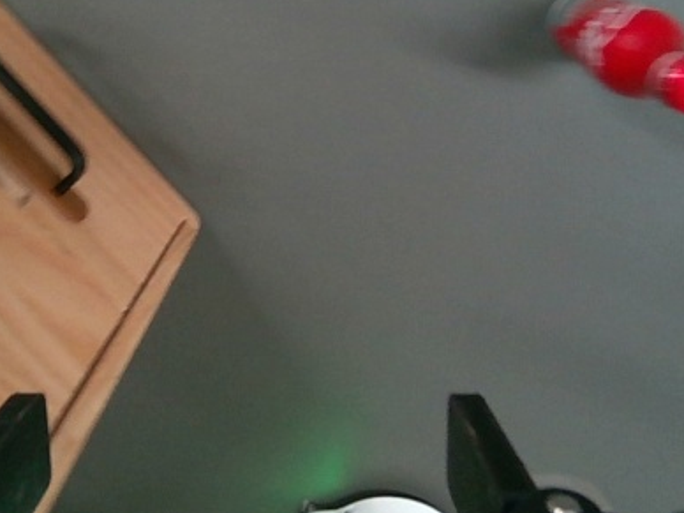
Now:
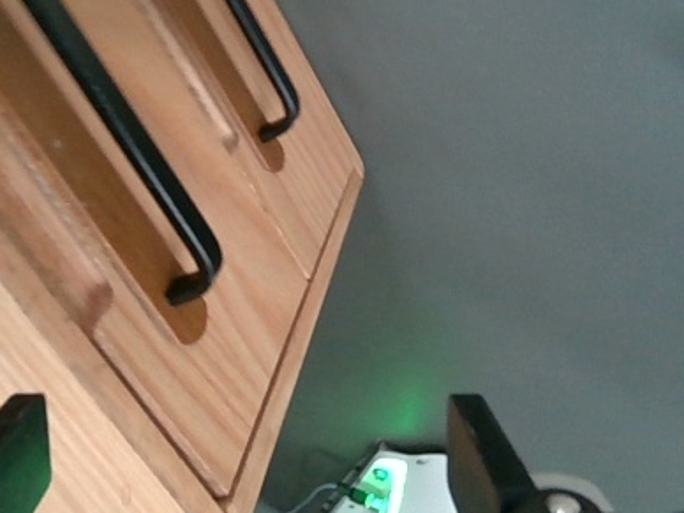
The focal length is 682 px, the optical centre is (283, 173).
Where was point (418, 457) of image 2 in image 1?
[345, 509]
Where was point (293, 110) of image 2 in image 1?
[80, 162]
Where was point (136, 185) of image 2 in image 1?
out of view
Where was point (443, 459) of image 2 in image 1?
[374, 501]
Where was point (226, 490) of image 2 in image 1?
hidden
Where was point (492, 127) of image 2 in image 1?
[298, 153]
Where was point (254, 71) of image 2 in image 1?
[48, 139]
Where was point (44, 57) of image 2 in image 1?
out of view
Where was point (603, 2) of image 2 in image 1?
[347, 21]
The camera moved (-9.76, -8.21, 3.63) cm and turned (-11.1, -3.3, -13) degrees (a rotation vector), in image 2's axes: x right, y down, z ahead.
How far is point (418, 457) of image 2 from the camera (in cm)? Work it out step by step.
Match in image 1: (345, 509)
Lens distortion: small
Without the rotation = (345, 509) rotated by (11.1, 3.3, 13) degrees = (321, 368)
Disparity in x = 321 − 418 = -97 px
Pixels from centre = 321 − 283 = 38 px
Depth = (focal length × move right − pixels from centre × move ahead) ÷ disparity = (682 × (-9.76) − 38 × 3.63) ÷ (-97) = (-6656.32 − 137.94) ÷ (-97) = -6794.26 ÷ (-97) = 70.0 cm
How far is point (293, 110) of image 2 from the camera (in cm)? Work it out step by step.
Match in image 1: (80, 162)
Lens distortion: small
Without the rotation = (80, 162) rotated by (11.1, 3.3, 13) degrees = (140, -12)
Disparity in x = 140 − 293 = -153 px
Pixels from centre = 140 − 283 = -143 px
Depth = (focal length × move right − pixels from centre × move ahead) ÷ disparity = (682 × (-9.76) − (-143) × 3.63) ÷ (-153) = (-6656.32 − (-519.09)) ÷ (-153) = -6137.23 ÷ (-153) = 40.1 cm
